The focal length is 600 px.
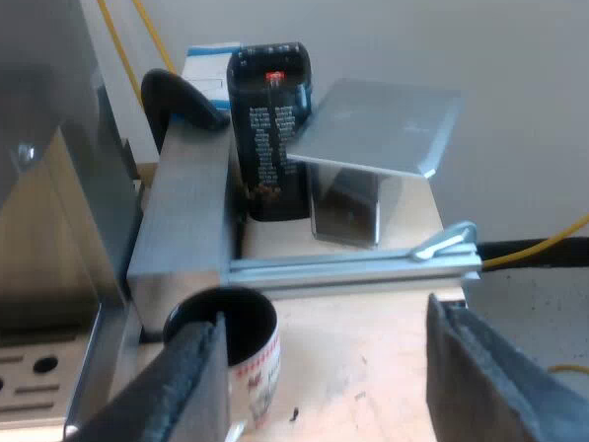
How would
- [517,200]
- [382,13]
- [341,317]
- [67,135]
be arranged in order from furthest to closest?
1. [517,200]
2. [382,13]
3. [341,317]
4. [67,135]

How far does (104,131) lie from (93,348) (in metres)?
0.182

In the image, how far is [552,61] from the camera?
47.48 inches

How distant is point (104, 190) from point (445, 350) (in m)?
0.434

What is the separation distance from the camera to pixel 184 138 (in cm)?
68.9

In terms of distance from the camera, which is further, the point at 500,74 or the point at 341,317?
the point at 500,74

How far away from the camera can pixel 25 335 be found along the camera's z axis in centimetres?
50.2

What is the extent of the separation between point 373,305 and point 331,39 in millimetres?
711

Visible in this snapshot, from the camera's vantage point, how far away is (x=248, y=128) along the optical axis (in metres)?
0.608

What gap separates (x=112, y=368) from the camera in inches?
18.43

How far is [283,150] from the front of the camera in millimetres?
619

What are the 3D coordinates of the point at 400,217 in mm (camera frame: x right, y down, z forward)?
(119, -4, 673)

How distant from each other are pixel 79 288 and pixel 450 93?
1.327 feet

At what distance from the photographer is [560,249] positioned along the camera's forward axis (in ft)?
5.609

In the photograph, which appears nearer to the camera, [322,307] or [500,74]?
[322,307]

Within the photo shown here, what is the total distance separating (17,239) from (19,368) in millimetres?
100

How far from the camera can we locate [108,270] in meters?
0.497

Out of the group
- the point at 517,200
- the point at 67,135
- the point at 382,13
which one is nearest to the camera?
the point at 67,135

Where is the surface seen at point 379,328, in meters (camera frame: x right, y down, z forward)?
(0.079, 0.100, 0.558)

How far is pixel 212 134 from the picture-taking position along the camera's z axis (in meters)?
0.693

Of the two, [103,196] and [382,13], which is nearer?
[103,196]

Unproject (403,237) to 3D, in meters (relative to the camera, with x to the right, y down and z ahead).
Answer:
(0.117, 0.018, 0.644)

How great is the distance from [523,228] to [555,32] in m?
0.492
